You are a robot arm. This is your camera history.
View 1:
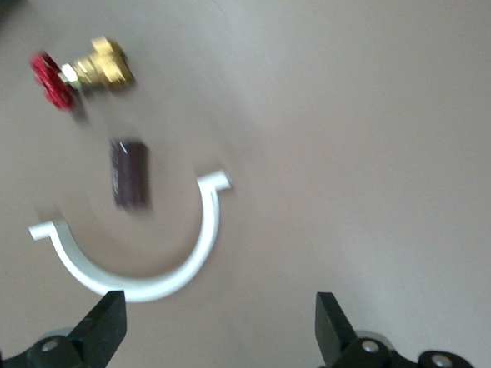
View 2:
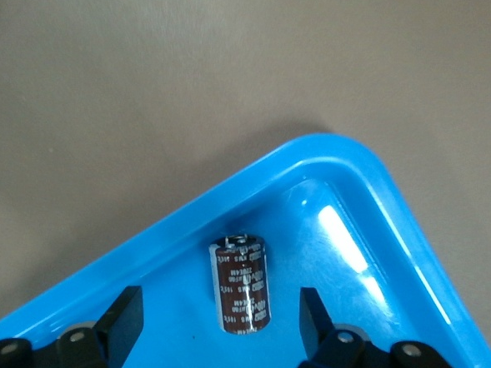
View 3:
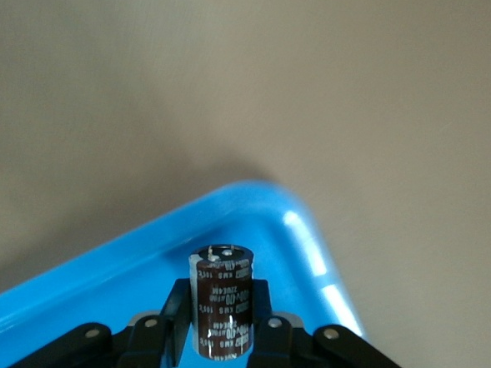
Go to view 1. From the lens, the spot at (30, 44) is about 31.2 cm away.
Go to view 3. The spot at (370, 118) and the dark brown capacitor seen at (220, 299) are 13.7 cm apart.
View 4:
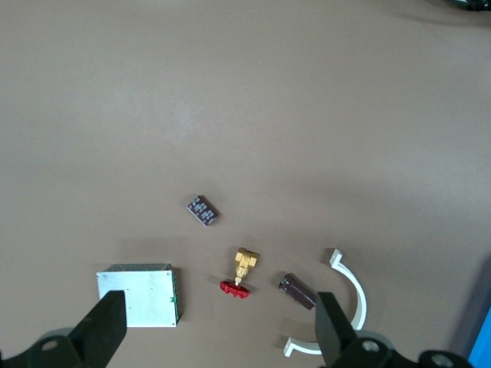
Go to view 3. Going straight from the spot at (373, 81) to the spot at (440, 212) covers 9.5 cm.
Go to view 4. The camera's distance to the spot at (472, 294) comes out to 53.1 cm.
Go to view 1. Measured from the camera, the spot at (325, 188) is 29.9 cm away.
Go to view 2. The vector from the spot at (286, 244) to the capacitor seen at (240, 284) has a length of 4.0 cm.
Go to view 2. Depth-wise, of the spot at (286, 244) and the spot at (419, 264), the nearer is the spot at (419, 264).
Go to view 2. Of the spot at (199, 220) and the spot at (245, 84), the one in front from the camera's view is the spot at (199, 220).
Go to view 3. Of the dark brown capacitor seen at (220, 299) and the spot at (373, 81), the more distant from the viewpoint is the spot at (373, 81).
